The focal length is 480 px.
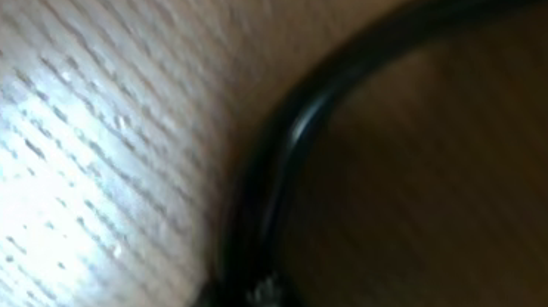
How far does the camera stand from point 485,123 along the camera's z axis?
8.8cm

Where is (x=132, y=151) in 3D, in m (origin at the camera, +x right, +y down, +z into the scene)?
(-0.026, 0.000, 0.087)

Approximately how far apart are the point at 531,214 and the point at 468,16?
0.132 ft

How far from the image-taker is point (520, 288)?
3.94 inches

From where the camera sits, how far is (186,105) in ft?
0.28

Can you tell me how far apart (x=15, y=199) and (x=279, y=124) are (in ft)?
0.17

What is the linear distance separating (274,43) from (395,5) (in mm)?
21

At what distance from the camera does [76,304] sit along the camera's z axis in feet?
0.32

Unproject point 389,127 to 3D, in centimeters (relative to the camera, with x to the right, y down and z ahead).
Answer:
(2.0, -0.5, 8.8)

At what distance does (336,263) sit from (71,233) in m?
0.05

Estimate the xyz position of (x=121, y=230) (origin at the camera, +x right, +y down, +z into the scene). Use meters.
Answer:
(-0.030, 0.015, 0.092)

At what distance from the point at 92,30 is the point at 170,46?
0.045 ft

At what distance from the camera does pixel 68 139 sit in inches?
3.38

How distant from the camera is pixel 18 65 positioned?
0.267 feet

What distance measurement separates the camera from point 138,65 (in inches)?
3.24

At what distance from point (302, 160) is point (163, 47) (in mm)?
32

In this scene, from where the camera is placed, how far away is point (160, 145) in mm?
87

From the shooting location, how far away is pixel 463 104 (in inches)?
3.43
